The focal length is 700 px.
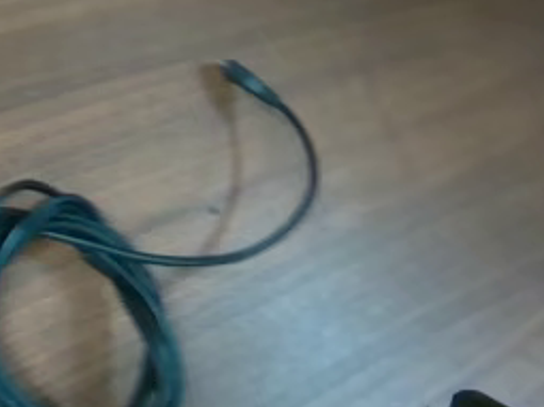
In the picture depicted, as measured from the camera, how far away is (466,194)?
57.0 cm

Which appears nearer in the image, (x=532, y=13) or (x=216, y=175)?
(x=216, y=175)

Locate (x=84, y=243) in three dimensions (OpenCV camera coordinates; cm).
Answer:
(-10.2, 2.2, 36.9)

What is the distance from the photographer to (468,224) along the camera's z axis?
558mm

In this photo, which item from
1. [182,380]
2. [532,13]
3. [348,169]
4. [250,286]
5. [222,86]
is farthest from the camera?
[532,13]

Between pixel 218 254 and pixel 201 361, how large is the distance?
6.7 cm

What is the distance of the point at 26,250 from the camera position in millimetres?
373

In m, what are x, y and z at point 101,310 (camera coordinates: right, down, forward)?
(-0.096, 0.061, 0.384)

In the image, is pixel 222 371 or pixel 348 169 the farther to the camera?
pixel 348 169

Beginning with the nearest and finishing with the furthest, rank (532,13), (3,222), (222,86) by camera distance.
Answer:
1. (3,222)
2. (222,86)
3. (532,13)

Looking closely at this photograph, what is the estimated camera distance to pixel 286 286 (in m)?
0.455

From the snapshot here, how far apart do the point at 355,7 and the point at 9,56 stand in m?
0.297

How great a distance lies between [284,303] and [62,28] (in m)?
0.228

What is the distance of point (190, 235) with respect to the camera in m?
0.431

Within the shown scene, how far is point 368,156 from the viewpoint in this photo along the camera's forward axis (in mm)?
532

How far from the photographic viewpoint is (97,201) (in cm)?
40.6

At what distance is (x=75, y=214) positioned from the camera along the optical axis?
1.201 ft

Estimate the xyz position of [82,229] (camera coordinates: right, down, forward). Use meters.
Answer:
(-0.103, 0.014, 0.366)

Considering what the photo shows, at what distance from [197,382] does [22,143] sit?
6.80 inches

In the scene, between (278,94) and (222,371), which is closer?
(222,371)

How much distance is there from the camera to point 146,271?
14.95 inches

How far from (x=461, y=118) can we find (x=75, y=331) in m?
0.371

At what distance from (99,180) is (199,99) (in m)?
0.100
